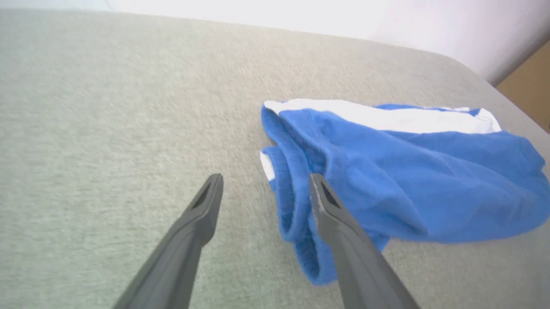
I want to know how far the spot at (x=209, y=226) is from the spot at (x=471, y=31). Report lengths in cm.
around 91.8 centimeters
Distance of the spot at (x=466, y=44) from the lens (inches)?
around 25.1 inches
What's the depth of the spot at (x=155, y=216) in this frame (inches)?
around 5.2 inches
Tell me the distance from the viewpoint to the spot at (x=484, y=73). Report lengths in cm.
around 75.7 centimeters
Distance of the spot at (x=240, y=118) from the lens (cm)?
around 19.5 centimeters
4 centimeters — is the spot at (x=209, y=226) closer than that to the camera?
no
